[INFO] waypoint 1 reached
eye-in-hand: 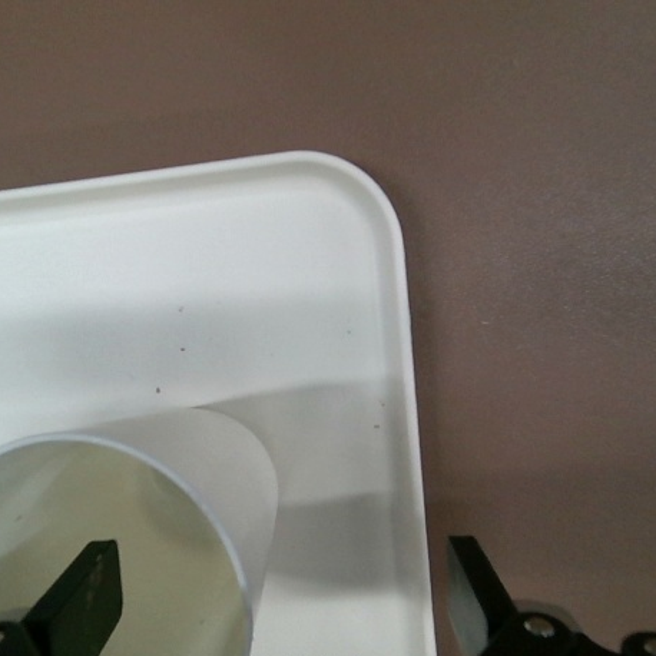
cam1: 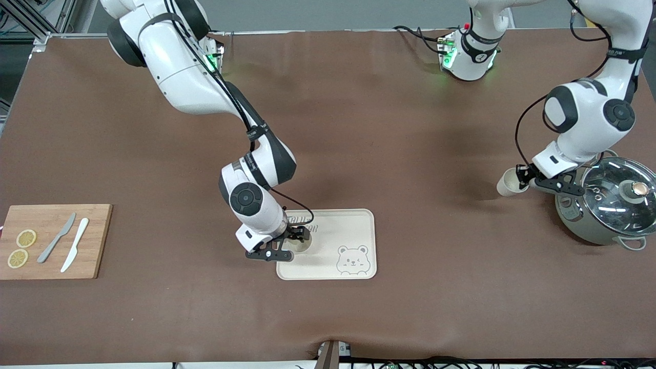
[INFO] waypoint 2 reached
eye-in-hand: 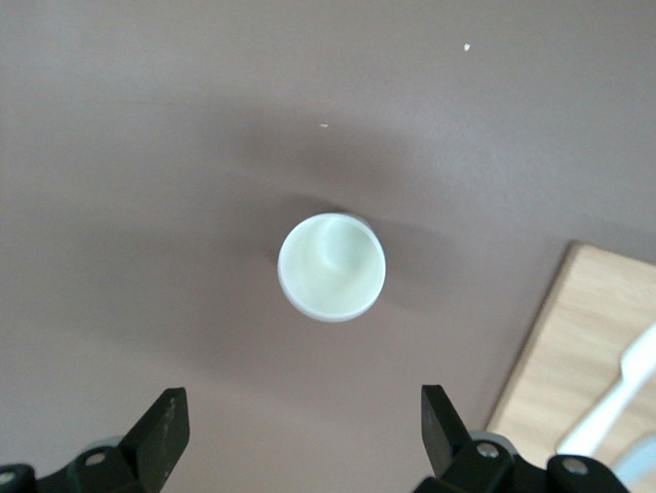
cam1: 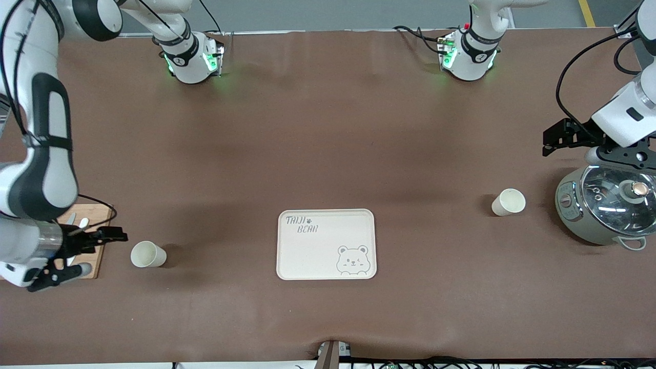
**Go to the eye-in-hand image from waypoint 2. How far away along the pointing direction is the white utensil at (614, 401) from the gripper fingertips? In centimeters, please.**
16

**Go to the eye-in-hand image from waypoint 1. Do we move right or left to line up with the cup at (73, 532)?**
left

